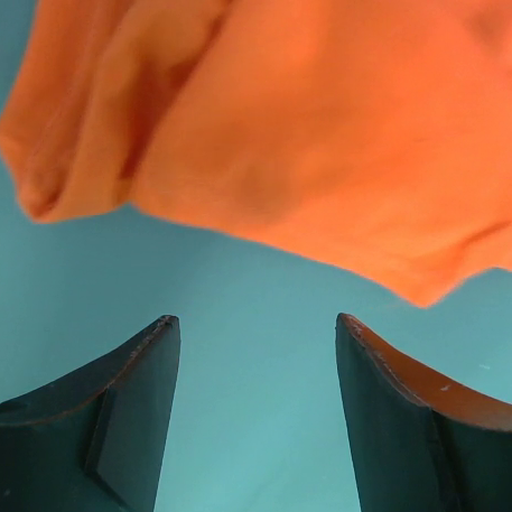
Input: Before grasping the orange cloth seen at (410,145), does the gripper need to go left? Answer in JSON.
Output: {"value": false}
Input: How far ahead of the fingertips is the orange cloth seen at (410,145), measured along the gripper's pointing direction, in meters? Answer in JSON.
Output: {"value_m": 0.070}
